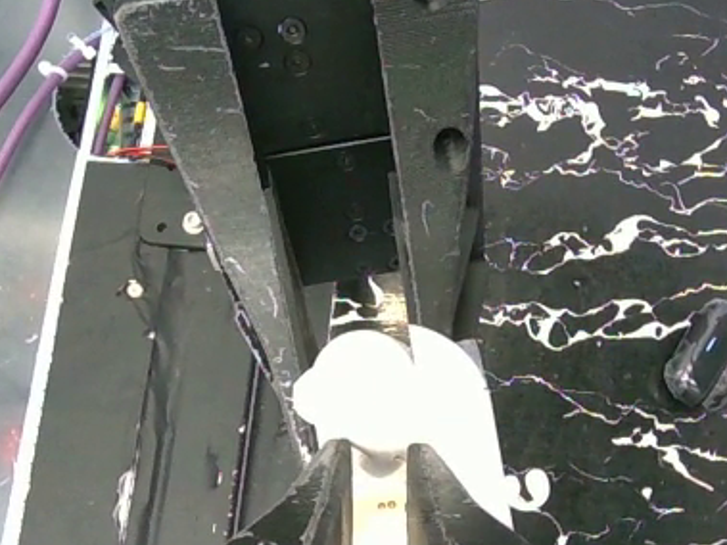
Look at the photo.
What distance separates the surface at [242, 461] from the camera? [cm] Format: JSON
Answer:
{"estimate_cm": 43.2}
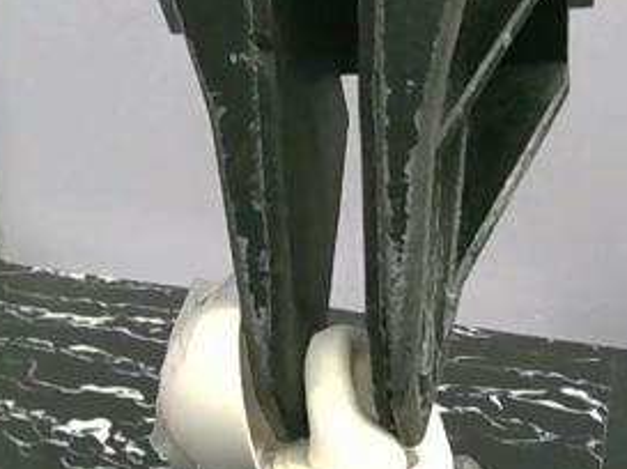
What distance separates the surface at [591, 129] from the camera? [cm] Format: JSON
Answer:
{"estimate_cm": 77.7}
